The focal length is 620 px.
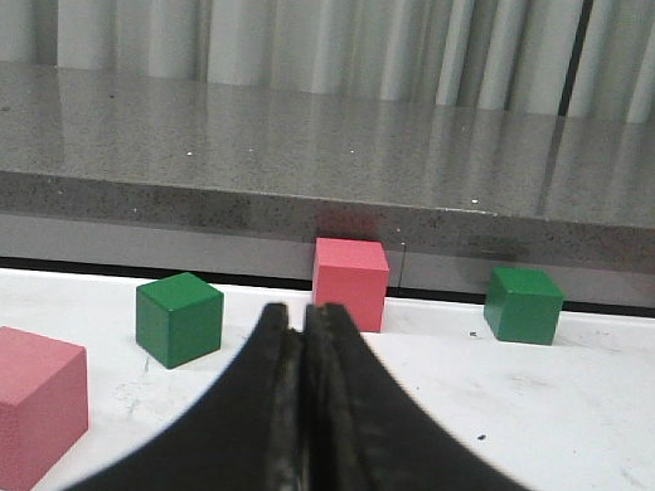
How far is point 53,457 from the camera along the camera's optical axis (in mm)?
360

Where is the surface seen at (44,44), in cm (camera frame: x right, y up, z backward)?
(-53.2, 37.8, -113.6)

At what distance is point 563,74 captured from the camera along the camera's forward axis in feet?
3.787

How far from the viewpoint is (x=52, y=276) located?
1.880 feet

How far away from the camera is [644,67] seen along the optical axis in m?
1.151

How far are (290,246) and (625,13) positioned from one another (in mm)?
899

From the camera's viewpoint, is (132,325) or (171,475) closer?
(171,475)

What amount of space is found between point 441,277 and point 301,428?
51.6cm

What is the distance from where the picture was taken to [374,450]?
0.073 metres

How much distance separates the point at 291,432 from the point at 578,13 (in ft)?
3.979

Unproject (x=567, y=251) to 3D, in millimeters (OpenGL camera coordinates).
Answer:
(225, -5, -591)

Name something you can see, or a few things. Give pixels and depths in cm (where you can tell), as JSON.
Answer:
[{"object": "green cube", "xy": [524, 302], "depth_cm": 53.6}, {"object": "grey stone ledge", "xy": [285, 141]}, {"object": "pinkish-red cube", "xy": [349, 282], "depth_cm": 51.8}]

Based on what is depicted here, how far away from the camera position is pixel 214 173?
1.981 ft

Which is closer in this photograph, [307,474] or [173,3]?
[307,474]

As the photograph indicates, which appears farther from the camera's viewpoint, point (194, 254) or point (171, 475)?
point (194, 254)

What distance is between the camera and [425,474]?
68 mm

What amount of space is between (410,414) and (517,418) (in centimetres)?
40.2

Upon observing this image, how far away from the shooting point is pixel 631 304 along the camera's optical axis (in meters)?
0.623
